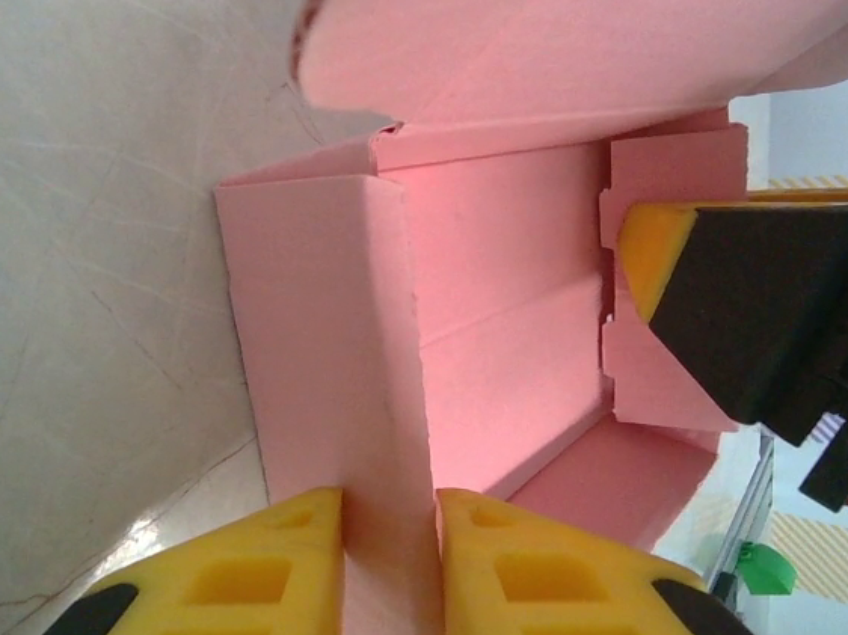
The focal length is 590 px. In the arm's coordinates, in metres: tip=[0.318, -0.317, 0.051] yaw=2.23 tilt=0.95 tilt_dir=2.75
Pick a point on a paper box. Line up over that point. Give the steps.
Paper box: pixel (426, 284)
Going straight down, the gripper lands at: (272, 482)
Error right in the image ≈ 0.045 m
Error up in the image ≈ 0.036 m
Image right, in the arm's axes = (cos(yaw), sin(yaw)) = (cos(2.23), sin(2.23)) = (-0.612, 0.790)
Image up, in the arm's axes = (-sin(yaw), cos(yaw)) = (-0.790, -0.612)
Move = error right · image right + error up · image up = 0.045 · (-0.612, 0.790) + 0.036 · (-0.790, -0.612) = (-0.056, 0.014) m
Goal = tip + move = (0.318, -0.317) + (-0.056, 0.014) = (0.262, -0.303) m
Distance to move = √((-0.056)² + 0.014²) = 0.058 m
Lined up already (within 0.02 m)? 0.058 ≥ 0.02, so no
